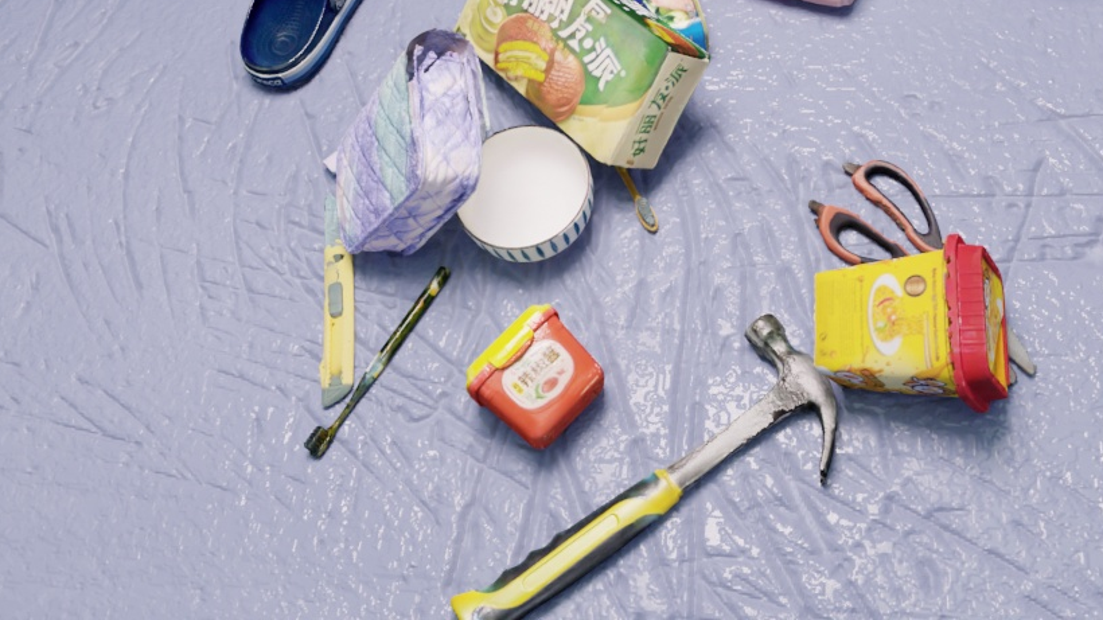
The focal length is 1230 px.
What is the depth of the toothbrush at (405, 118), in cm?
114.2
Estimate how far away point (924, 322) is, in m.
0.84
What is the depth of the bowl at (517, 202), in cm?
103.8
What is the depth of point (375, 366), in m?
1.01
